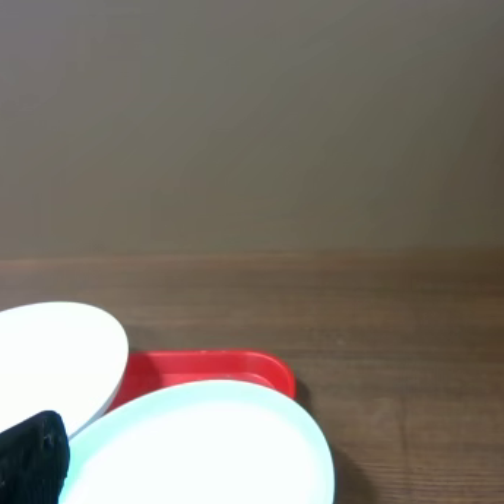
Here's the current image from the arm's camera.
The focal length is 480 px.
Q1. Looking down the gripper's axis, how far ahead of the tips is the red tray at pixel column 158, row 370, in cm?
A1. Estimated 25.5cm.

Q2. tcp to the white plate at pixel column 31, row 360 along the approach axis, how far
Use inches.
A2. Roughly 10.3in ahead of the tips.

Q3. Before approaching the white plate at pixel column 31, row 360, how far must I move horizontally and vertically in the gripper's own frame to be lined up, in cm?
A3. Go 23.1cm to the left and 17.6cm down.

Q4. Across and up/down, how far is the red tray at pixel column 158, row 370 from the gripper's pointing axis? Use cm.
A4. The gripper should go 11.8cm to the left and 18.0cm down.

